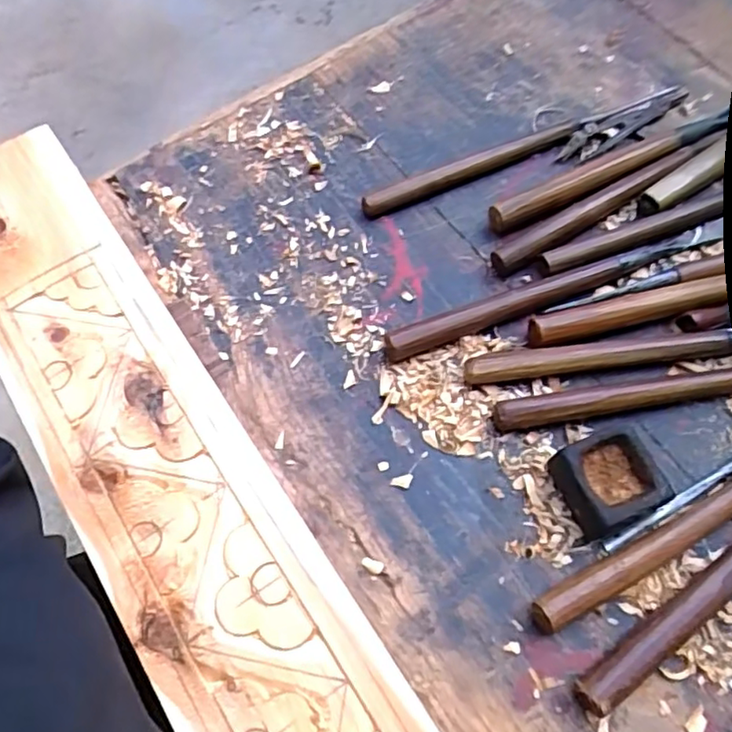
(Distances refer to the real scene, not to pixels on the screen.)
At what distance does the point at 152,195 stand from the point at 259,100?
113 millimetres

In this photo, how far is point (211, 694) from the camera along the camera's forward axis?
28.7 centimetres

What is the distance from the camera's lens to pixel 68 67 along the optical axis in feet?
3.691

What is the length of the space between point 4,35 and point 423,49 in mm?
1107

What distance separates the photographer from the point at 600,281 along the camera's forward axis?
0.392 m

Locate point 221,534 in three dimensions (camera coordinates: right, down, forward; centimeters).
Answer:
(-7.3, 8.5, 31.5)

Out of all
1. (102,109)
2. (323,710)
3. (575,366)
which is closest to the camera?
(323,710)

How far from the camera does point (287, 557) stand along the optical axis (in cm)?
30.8

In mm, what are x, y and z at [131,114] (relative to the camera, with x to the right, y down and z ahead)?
(-435, -467, 1156)

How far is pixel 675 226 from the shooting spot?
15.93 inches

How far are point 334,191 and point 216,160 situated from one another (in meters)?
0.093

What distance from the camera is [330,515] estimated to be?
34.6 centimetres

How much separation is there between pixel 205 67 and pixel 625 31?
0.935 meters

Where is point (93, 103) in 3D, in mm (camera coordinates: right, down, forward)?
(-498, -479, 1135)

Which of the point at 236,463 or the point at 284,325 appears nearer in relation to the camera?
the point at 236,463

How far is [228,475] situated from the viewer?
0.328m

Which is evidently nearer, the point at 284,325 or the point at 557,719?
the point at 557,719

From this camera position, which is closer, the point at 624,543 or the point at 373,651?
the point at 373,651

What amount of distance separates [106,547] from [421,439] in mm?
177

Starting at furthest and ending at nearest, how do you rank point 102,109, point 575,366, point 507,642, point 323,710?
point 102,109, point 575,366, point 507,642, point 323,710

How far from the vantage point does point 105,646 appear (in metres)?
0.263

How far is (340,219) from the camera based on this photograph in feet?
1.412

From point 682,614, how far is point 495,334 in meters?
0.179
